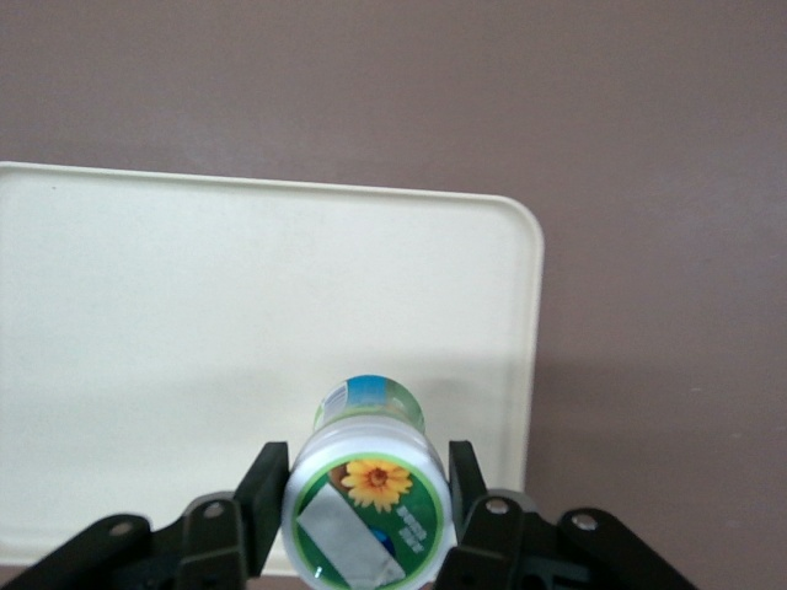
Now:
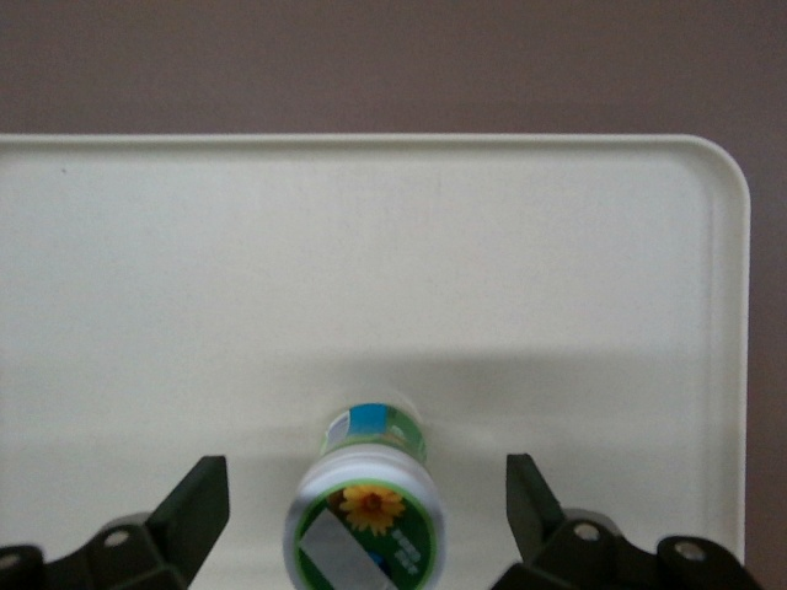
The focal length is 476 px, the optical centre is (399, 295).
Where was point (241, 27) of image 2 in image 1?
[187, 94]
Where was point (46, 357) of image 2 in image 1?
[34, 320]
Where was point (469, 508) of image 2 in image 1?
hidden
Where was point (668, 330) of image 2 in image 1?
[482, 334]
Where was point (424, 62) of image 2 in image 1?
[318, 128]
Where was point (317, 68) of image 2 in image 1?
[241, 127]
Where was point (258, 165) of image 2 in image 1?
[194, 195]
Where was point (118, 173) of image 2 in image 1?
[93, 193]
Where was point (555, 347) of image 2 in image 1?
[398, 340]
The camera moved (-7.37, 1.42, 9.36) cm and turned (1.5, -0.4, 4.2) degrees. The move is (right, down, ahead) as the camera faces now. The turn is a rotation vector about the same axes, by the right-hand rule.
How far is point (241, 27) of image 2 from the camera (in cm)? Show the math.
Same point in image 1: (187, 94)
Lens distortion: small
Corrected for the turn = (187, 94) rotated by (-1.5, 0.4, -4.2) degrees = (180, 125)
Shift in y = 125 - 27 = 98 px
Pixels from centre = 125 - 295 = -170 px
Depth = (focal length * move down - pixels from centre * move ahead) / shift = (476 * 1.42 - (-170) * 9.36) / 98 = (675.92 - (-1591.2)) / 98 = 2267.12 / 98 = 23.1 cm
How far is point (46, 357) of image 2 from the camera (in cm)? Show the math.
Same point in image 1: (34, 320)
Lens distortion: small
Corrected for the turn = (34, 320) rotated by (-1.5, 0.4, -4.2) degrees = (42, 359)
Shift in x = 42 - 46 = -4 px, too small to triangulate
Depth by eye ≈ 23.2 cm
